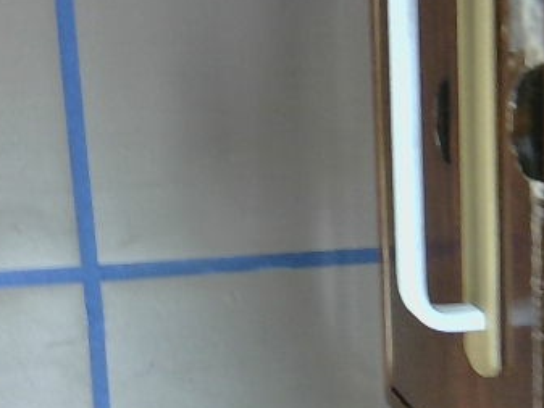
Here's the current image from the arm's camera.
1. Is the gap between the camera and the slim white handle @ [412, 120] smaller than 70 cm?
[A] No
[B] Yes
B
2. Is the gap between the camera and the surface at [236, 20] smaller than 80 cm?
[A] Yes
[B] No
A
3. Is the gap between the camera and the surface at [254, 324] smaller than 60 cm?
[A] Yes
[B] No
A
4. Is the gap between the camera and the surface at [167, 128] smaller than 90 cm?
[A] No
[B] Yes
B
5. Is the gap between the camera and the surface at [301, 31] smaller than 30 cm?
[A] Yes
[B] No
B
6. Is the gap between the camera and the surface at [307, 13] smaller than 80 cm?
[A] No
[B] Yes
B
